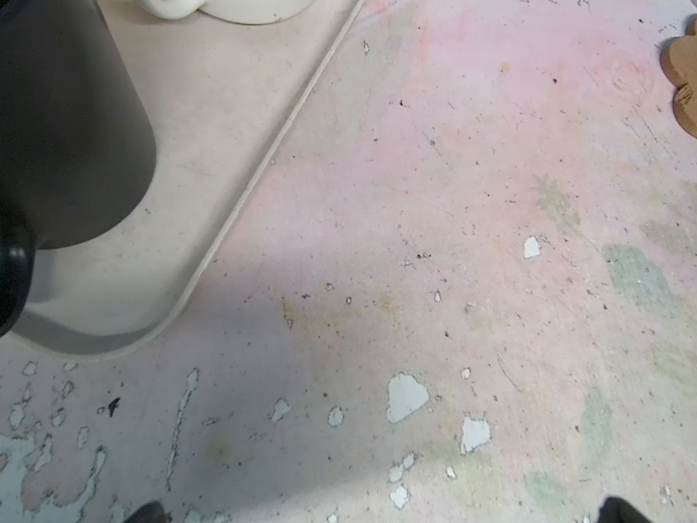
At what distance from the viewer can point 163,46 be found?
0.214m

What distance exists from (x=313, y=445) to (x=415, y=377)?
5.1cm

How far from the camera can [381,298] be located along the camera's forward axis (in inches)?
7.94

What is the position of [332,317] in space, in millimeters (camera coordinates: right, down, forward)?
(-6, 24, 196)

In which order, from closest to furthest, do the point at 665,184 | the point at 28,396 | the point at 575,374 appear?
the point at 28,396 → the point at 575,374 → the point at 665,184

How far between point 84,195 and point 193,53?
92 mm

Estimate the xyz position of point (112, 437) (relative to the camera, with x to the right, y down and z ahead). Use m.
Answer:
(-0.088, 0.062, 0.173)

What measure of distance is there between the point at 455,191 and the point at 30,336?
0.190 meters

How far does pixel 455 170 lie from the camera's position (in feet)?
0.737

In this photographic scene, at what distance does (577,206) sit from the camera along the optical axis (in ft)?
0.761

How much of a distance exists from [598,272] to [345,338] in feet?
0.461

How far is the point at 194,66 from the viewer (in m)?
0.214

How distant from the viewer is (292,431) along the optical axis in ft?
0.597

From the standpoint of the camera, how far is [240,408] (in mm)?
181

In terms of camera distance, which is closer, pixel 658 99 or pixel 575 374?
pixel 575 374

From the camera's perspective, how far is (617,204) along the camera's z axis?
0.777ft

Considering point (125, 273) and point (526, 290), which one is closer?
point (125, 273)
